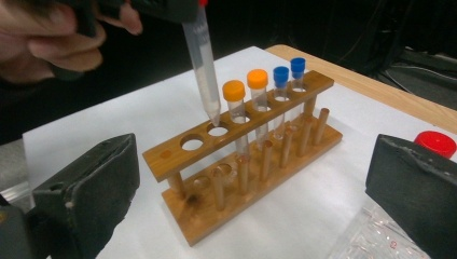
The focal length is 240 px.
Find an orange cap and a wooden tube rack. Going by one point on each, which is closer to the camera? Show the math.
Orange cap: at (234, 86), depth ≈ 21.7 cm
Wooden tube rack: at (192, 193), depth ≈ 26.4 cm
Depths: 21.7 < 26.4
Answer: orange cap
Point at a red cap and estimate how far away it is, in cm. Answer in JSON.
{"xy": [433, 140], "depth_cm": 15.1}
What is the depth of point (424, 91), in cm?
144.5
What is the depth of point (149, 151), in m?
0.218
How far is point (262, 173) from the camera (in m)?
0.259
